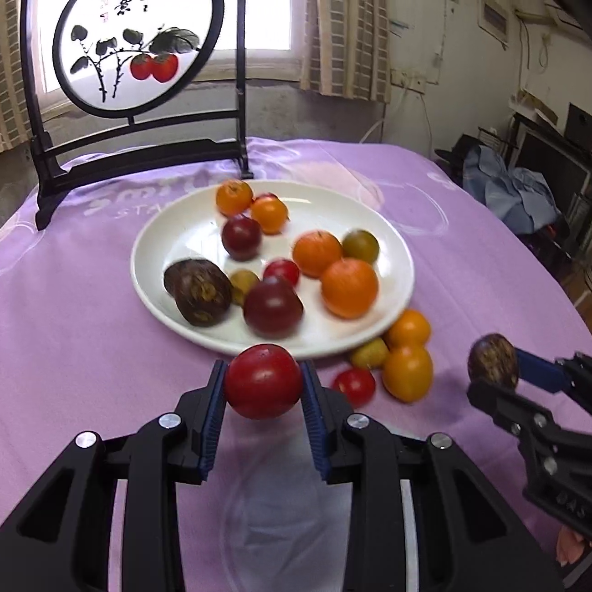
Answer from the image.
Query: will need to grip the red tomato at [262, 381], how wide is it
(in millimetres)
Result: It measures about 30 millimetres.
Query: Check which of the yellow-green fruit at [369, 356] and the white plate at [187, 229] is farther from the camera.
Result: I'd go with the white plate.
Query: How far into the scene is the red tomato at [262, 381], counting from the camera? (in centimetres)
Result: The camera is 9.9 centimetres from the red tomato at [262, 381].
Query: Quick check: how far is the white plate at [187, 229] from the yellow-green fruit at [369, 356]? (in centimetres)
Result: 22.4 centimetres or so.
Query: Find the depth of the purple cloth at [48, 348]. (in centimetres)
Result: 19.0 centimetres.
